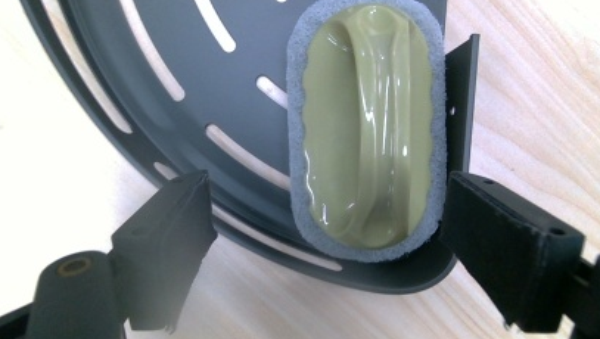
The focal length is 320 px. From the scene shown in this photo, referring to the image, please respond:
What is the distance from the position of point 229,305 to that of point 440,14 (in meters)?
0.21

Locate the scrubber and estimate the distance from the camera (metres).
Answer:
(366, 133), 0.138 metres

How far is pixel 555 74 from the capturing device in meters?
0.18

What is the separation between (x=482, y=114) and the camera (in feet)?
0.60

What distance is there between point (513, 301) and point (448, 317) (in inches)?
5.73

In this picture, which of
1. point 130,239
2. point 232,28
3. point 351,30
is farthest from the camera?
point 232,28

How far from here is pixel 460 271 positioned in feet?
0.63

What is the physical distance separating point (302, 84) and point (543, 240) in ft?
0.39

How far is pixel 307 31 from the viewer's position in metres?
0.16

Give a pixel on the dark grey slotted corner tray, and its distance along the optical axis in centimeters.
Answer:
(214, 84), 18.3 centimeters

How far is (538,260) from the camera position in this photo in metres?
0.06

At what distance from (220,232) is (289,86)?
0.09 m

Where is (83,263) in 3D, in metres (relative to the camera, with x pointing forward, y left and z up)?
(0.063, 0.043, -0.019)

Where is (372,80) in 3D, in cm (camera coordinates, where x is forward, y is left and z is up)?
(13.6, -3.1, 3.8)

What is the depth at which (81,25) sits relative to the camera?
0.590 feet

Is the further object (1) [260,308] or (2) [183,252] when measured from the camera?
(1) [260,308]

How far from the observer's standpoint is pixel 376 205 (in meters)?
0.13

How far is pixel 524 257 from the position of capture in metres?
0.07

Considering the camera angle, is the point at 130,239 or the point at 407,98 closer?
the point at 130,239
